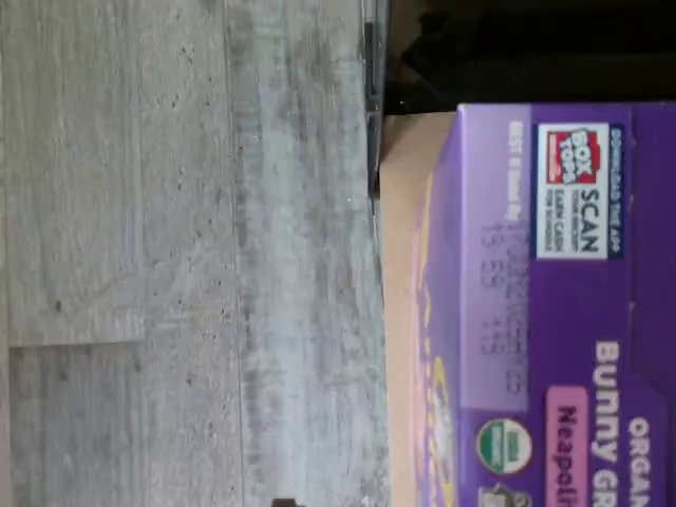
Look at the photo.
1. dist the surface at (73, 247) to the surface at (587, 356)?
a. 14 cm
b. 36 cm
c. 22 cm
b
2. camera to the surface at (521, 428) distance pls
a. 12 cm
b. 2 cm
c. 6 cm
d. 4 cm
a
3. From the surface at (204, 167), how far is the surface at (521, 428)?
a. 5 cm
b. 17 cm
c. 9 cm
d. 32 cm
d
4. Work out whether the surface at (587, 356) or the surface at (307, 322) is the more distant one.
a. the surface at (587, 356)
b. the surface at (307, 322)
b
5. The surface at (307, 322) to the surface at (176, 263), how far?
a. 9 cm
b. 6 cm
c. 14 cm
a
